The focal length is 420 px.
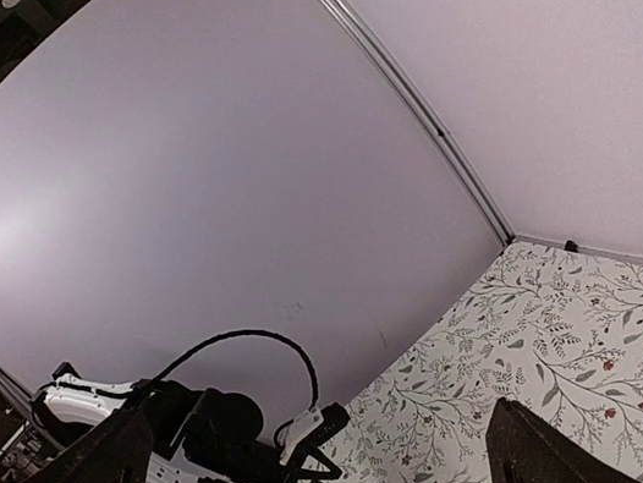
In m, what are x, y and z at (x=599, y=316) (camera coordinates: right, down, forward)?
(0.410, 0.114, 0.515)

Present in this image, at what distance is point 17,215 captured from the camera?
647mm

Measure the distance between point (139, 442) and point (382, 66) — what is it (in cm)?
80.6

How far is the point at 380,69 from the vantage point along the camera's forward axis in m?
0.781

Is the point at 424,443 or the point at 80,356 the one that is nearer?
the point at 424,443

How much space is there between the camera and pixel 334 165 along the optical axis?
0.788 metres

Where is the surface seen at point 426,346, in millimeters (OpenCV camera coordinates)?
(201, 203, 770)

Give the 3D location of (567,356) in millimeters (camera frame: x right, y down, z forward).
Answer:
(351, 167, 510)

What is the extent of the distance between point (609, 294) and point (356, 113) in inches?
22.09

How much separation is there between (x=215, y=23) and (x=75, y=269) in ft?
1.762

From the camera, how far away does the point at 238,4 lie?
70.2 cm

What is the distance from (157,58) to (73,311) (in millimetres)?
506

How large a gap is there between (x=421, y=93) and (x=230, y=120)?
380 millimetres

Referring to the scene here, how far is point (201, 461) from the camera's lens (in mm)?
406

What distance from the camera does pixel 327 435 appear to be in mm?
443

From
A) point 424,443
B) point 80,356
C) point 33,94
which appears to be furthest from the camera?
point 80,356

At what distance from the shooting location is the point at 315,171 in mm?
781

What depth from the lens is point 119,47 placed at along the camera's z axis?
657mm

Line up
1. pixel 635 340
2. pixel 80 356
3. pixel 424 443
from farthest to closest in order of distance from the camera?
pixel 80 356 → pixel 424 443 → pixel 635 340

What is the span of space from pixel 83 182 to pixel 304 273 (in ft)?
1.493

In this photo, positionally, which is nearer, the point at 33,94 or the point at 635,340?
the point at 635,340

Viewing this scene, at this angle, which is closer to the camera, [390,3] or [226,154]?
[390,3]

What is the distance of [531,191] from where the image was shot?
0.706 meters
